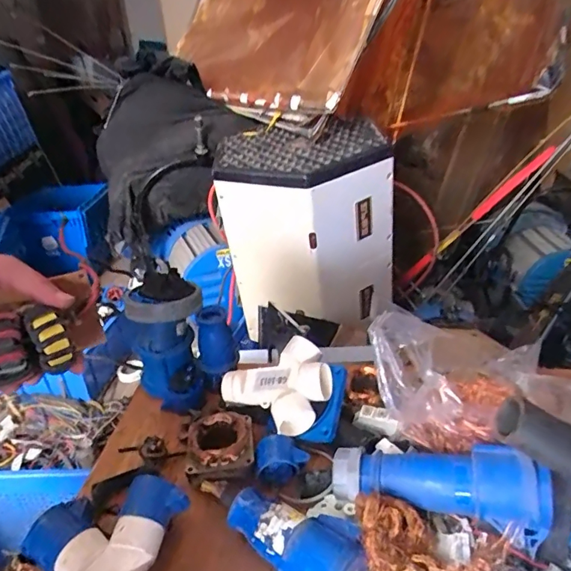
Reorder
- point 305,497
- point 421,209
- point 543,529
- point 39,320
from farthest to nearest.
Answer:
point 421,209 > point 305,497 > point 543,529 > point 39,320

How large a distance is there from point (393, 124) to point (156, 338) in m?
1.047

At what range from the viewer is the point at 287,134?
4.185 ft

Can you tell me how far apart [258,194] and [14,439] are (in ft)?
3.659

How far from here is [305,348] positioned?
60.4cm

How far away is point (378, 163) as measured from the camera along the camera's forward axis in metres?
1.047

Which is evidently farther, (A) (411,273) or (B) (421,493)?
(A) (411,273)

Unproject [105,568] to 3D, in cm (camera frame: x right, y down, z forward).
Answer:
(-16.9, 26.6, 42.5)

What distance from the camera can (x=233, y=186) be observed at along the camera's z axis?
113.5 cm

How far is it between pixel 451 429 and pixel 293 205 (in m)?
0.710

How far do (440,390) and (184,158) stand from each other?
4.233ft

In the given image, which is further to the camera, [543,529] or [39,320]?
[543,529]

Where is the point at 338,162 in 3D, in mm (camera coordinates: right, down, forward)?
(124, -290, 1066)

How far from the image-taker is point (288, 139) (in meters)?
1.260

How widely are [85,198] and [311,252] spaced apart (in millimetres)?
1725

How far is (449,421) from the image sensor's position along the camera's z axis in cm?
46.9

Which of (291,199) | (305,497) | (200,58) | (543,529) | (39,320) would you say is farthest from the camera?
(200,58)

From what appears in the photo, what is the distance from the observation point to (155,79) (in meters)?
1.558

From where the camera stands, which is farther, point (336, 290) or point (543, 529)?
point (336, 290)

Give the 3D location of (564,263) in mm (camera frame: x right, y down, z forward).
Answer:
(981, -77, 1590)

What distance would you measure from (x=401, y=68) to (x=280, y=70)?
338mm

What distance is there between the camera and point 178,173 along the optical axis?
154.5 centimetres

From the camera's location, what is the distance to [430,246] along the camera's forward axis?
59.28 inches
